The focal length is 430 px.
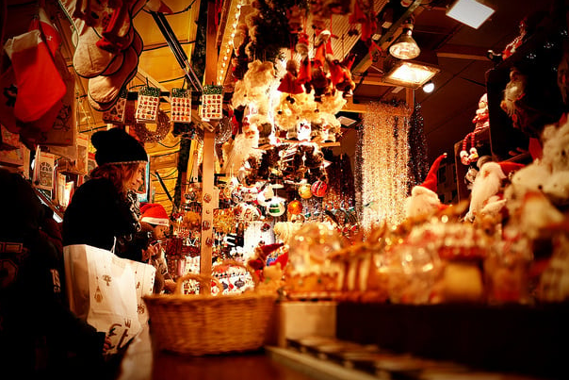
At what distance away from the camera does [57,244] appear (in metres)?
2.83

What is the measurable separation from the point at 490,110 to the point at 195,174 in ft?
19.9

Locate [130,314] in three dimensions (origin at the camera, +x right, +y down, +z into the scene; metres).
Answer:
(-0.95, 0.77, 2.63)

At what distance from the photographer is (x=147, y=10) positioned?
14.6 feet

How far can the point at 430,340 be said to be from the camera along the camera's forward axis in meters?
0.81

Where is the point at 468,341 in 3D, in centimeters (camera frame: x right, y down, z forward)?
(31, 26, 73)

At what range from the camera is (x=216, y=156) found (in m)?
5.69

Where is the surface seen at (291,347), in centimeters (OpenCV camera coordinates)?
(2, 46, 125)

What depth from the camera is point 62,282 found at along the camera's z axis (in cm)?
240

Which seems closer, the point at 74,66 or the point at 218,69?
the point at 74,66

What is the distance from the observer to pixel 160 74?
6.27 meters

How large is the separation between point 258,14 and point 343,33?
3.06ft

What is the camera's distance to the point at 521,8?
3753 millimetres

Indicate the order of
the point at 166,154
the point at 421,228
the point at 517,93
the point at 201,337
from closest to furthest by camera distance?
the point at 421,228
the point at 201,337
the point at 517,93
the point at 166,154

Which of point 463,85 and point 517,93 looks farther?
point 463,85

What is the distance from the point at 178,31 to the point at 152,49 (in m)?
0.43

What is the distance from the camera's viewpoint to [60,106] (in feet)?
10.2

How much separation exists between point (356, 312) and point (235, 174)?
11.8ft

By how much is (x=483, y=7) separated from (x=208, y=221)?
274 cm

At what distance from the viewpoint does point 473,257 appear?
2.76 feet

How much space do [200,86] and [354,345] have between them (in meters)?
4.14

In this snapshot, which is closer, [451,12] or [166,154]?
[451,12]

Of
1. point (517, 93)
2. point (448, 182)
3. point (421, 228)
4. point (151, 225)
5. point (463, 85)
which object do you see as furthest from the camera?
point (448, 182)
